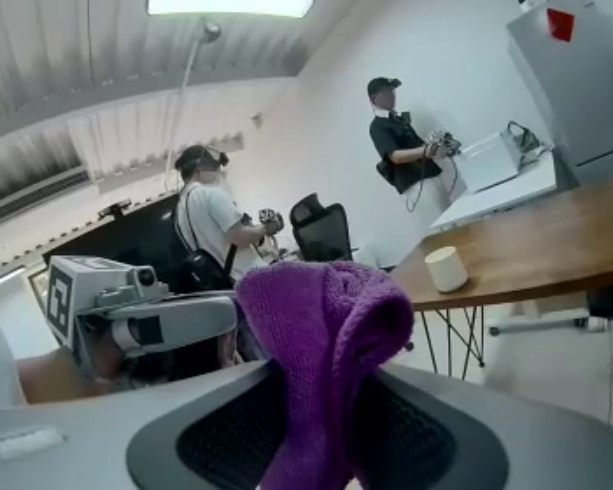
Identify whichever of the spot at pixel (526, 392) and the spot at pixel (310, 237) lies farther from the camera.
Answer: It's the spot at pixel (310, 237).
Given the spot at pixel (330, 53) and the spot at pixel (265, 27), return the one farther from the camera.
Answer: The farther one is the spot at pixel (330, 53).
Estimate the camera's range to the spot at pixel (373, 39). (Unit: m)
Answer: Its depth is about 2.30 m.
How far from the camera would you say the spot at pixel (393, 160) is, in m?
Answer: About 1.95 m from the camera.
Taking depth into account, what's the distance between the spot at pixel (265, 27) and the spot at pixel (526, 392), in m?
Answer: Around 3.65 m, point to point.
